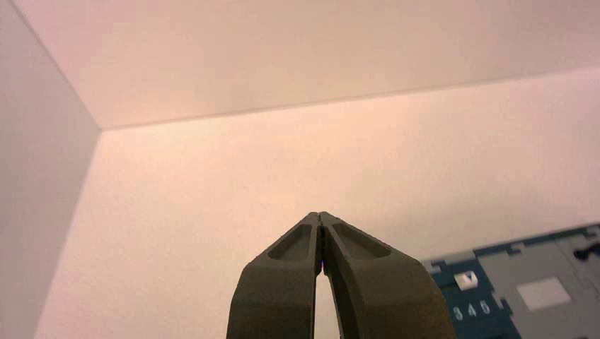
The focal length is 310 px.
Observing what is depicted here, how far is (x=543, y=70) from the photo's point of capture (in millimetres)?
659

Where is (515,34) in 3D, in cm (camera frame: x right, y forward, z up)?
(41.2, 57.7, 26.0)

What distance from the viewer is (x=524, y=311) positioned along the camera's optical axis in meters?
0.308

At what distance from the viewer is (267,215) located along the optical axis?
0.471m

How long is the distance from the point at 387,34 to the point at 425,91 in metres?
0.166

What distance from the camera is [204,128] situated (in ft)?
1.910

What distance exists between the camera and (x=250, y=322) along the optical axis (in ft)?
0.225

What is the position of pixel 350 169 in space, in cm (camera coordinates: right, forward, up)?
(8.7, 52.0, 0.3)

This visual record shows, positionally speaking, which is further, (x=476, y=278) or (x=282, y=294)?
(x=476, y=278)

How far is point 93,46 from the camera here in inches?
18.35

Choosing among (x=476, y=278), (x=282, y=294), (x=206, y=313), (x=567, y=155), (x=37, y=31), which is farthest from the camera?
(x=567, y=155)

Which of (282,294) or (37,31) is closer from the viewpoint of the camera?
(282,294)

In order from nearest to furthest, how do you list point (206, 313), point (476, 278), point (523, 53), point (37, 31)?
point (476, 278)
point (206, 313)
point (37, 31)
point (523, 53)

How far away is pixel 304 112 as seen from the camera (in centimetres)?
60.4

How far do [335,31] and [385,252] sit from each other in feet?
1.622

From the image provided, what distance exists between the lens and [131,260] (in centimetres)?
43.2

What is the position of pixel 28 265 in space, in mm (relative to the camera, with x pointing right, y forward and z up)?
(-352, 395, -123)

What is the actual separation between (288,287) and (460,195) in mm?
486

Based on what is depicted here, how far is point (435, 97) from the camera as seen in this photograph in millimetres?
624

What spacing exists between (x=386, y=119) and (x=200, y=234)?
39.4 cm

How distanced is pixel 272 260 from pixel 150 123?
1.930ft

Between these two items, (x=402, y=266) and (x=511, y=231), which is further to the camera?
(x=511, y=231)

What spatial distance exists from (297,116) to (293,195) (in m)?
0.179
